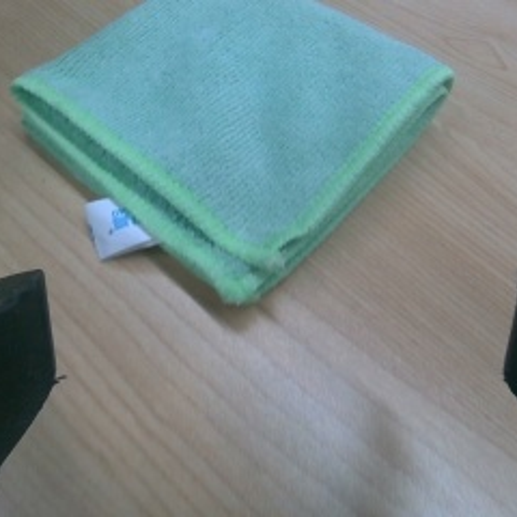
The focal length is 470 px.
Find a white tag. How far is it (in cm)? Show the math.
Location: (121, 238)
Opposite edges: (112, 202), (127, 252)
Apparent span = √((127 − 112)² + (252 − 202)²) = 52 px
Physical span ≈ 1.8 cm
Depth = focal length × physical span ÷ apparent span = 470 × 1.8 ÷ 52 = 16.3 cm
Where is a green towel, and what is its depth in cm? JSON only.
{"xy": [231, 113], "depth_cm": 16.5}
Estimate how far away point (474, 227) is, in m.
0.168
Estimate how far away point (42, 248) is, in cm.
16.5
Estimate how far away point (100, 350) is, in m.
0.147
